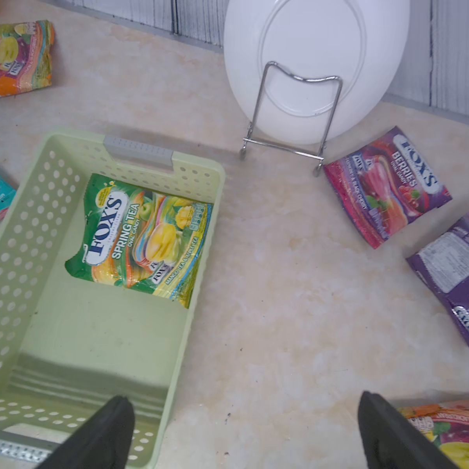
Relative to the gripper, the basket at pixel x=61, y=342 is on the left.
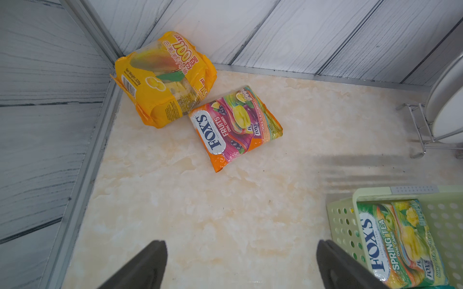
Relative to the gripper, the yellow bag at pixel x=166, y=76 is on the left.
